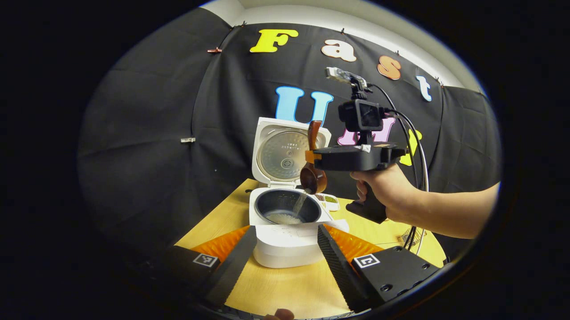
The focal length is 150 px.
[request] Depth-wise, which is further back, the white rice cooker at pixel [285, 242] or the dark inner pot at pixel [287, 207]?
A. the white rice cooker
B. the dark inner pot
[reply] B
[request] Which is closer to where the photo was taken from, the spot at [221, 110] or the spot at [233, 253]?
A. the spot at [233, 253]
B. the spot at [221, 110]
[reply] A
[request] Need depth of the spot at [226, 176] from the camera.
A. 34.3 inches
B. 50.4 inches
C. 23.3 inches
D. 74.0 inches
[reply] A
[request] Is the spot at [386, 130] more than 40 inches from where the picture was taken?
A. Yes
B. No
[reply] B
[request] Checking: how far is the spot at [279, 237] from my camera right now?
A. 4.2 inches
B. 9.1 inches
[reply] B
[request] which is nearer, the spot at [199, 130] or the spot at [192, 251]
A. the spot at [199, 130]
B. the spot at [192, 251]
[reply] B
